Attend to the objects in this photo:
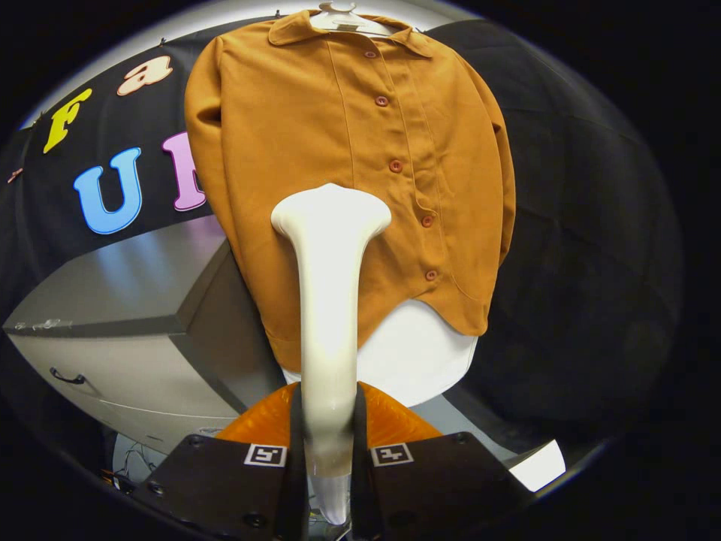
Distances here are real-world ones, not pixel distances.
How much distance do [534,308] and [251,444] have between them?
777 millimetres

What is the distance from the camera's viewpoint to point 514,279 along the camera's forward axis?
66.4 cm

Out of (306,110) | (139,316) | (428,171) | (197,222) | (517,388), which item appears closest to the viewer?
(139,316)

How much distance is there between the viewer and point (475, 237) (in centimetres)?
31.6

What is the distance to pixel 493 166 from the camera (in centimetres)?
28.4

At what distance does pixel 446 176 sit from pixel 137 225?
2.951 feet

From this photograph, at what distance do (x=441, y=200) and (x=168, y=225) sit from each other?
2.669 feet

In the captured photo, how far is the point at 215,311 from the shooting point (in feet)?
0.56

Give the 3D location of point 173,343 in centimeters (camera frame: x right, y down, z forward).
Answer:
(-11.7, 5.2, 11.6)

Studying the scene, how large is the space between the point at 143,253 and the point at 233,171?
167 mm

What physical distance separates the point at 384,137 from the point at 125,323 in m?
0.31

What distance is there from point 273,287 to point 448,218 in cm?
23.3

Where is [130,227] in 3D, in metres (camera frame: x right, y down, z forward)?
(-0.771, -0.186, 0.549)

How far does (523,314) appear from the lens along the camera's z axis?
0.63 m

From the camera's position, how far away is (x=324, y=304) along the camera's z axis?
13.1 cm

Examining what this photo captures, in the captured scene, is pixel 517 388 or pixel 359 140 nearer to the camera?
pixel 359 140

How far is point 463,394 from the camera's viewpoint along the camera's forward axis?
774mm

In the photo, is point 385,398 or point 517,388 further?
point 517,388

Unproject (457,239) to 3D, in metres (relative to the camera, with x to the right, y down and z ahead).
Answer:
(0.129, -0.048, 0.309)

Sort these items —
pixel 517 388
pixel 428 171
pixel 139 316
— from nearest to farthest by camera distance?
pixel 139 316
pixel 428 171
pixel 517 388

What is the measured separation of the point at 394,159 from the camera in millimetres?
253

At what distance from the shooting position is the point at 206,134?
189mm

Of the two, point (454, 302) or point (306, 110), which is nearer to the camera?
point (306, 110)
